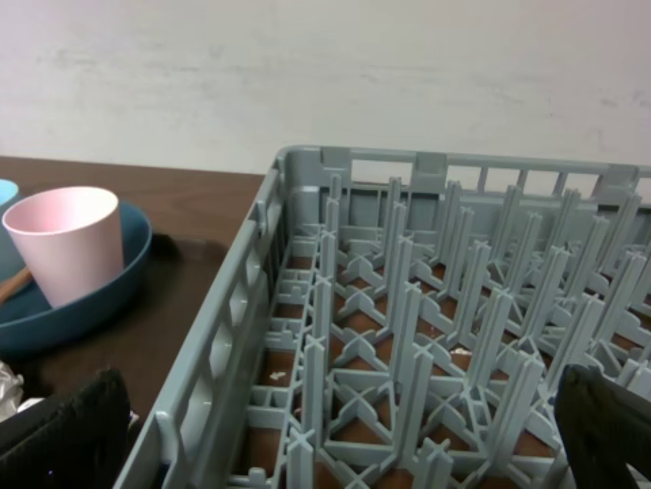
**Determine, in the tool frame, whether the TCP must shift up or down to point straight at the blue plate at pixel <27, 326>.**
down

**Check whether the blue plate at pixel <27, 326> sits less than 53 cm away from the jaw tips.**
yes

